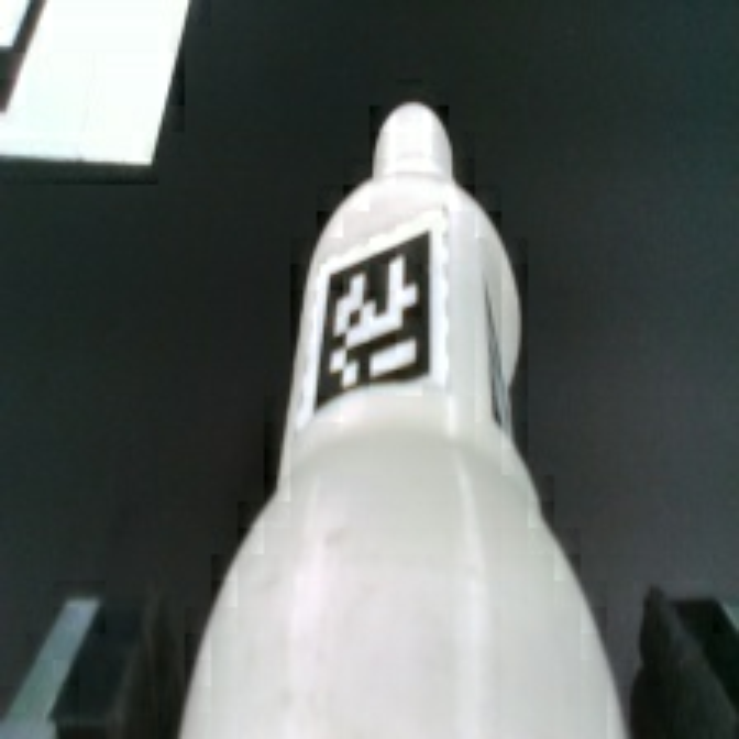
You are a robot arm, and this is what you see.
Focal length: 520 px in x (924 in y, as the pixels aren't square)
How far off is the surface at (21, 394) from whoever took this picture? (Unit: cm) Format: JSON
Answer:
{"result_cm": 13.1}
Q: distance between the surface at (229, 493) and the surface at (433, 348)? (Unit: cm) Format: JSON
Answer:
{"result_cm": 6.4}
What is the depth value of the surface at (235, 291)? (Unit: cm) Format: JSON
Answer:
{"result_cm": 14.3}
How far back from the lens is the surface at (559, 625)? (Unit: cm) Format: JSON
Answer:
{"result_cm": 6.0}
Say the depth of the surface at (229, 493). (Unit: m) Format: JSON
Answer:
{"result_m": 0.123}
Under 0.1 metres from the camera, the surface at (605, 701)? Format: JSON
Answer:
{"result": true}
